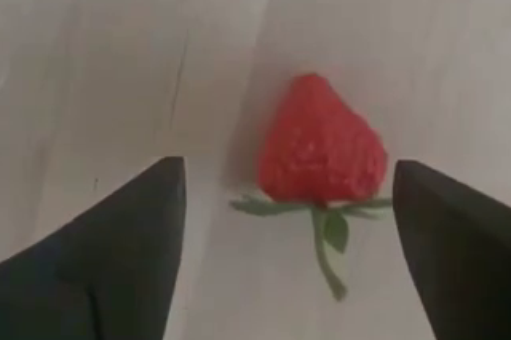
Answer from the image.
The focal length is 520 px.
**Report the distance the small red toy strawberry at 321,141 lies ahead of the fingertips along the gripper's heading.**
About 26 millimetres.

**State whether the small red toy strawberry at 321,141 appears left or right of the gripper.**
Right.

